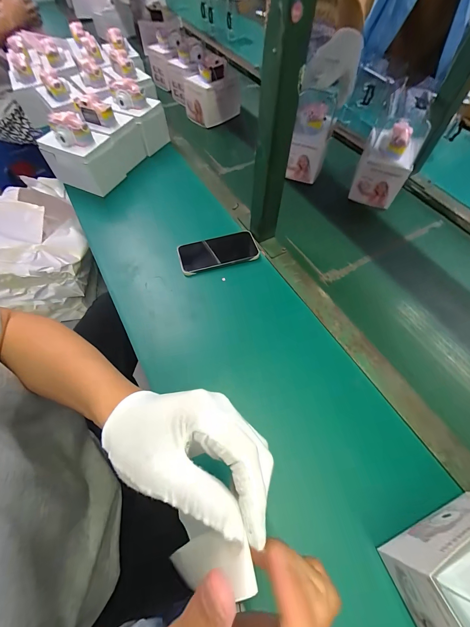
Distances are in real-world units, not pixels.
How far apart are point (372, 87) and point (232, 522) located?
104.3 centimetres

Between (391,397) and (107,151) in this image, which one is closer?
(391,397)

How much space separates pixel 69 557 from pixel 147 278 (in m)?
0.412

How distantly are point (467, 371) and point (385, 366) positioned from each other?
0.445 ft

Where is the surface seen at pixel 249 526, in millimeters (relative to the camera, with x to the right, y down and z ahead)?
(8, 113, 143)

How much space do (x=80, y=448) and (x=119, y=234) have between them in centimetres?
44.0

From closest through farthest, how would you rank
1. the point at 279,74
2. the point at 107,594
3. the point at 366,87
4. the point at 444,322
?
the point at 279,74
the point at 107,594
the point at 444,322
the point at 366,87

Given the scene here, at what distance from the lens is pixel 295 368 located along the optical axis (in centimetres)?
52.9

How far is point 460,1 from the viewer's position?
2.352ft

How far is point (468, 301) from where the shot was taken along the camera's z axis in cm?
49.6

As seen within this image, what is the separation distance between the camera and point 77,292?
3.931ft

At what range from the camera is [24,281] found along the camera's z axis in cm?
109.0

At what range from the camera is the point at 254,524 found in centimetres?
14.3

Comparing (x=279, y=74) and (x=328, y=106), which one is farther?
(x=328, y=106)

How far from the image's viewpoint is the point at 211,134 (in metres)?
0.875

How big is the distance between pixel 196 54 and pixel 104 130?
429mm

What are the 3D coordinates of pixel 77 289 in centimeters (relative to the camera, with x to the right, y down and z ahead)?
(-69.1, -10.7, 118.4)

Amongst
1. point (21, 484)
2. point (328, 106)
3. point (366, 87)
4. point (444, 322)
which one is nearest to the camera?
point (21, 484)

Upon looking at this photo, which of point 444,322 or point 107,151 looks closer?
point 444,322

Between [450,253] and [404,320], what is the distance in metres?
0.279

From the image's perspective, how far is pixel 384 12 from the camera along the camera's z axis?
0.783m

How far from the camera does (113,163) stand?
631 mm

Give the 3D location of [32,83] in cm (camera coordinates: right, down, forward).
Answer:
(-55.6, -63.3, 74.1)
